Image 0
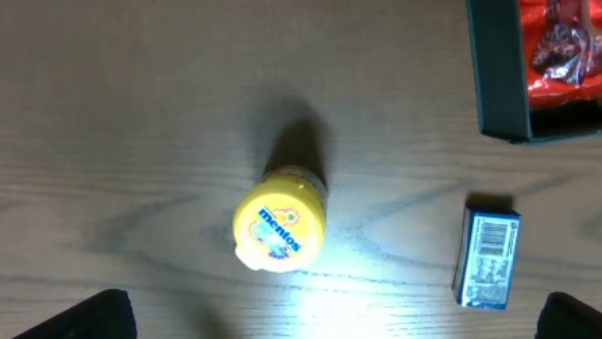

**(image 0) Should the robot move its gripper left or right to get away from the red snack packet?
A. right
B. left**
B.

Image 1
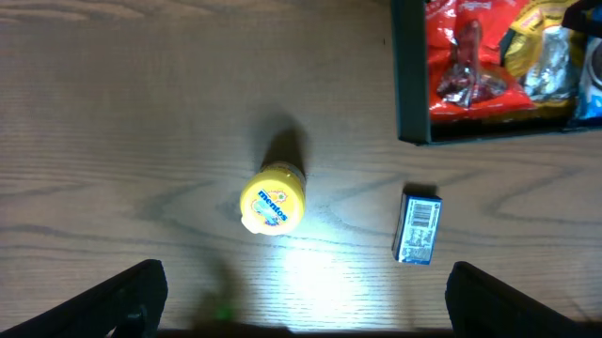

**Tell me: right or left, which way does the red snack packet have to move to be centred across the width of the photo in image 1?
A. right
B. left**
B.

